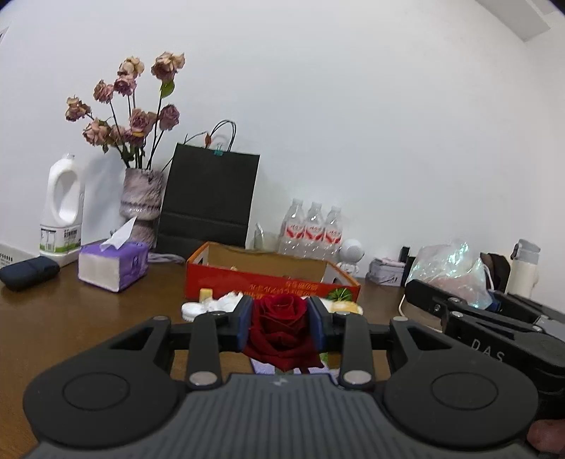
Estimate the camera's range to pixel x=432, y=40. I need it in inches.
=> 32.2 inches
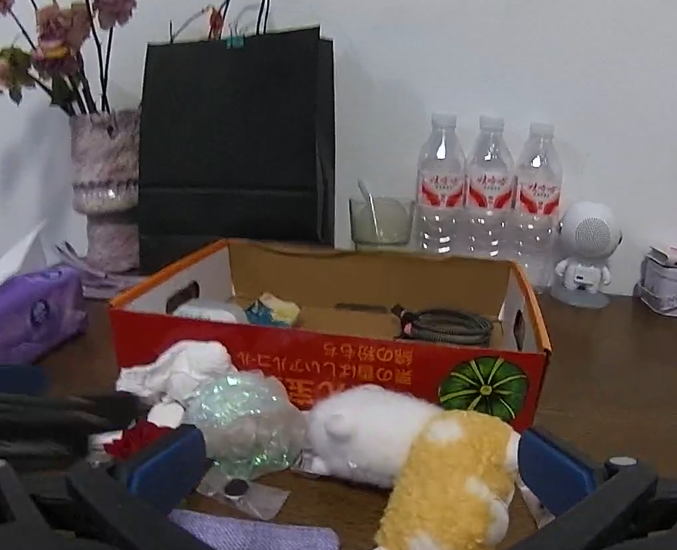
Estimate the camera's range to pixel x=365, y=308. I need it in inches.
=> 21.4 inches
